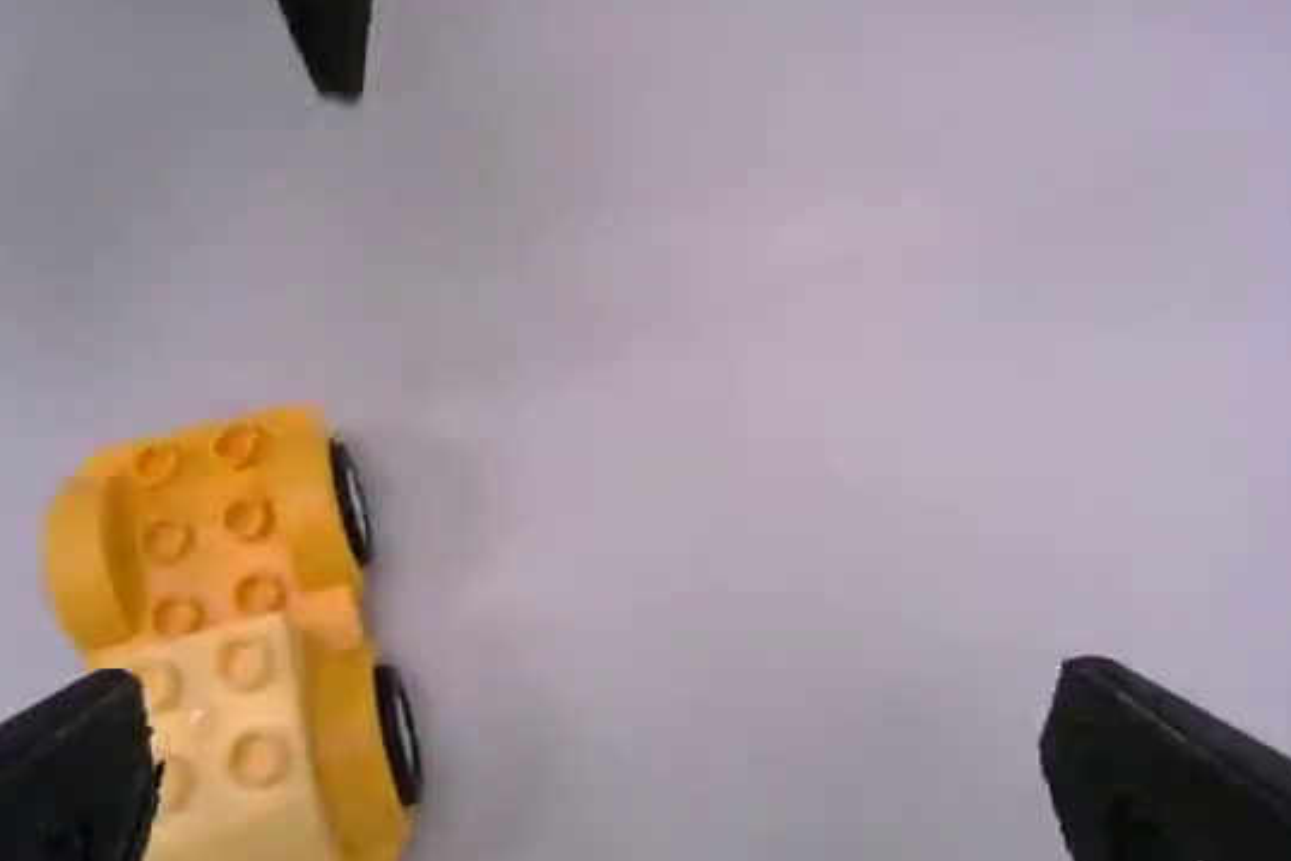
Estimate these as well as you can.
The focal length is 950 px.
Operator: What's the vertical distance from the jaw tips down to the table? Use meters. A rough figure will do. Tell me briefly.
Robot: The drop is 0.11 m.
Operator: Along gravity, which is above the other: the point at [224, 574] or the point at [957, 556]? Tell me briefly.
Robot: It's the point at [224, 574].
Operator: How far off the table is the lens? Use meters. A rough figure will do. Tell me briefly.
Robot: It's 0.21 m up.
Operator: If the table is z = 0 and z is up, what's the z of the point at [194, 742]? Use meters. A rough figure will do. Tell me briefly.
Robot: It's 0.04 m up.
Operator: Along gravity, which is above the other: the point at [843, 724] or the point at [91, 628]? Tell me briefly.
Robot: It's the point at [91, 628].
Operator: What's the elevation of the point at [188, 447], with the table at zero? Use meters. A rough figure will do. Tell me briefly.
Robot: It's 0.02 m up.
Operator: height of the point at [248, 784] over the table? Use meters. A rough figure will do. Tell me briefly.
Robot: It's 0.04 m up.
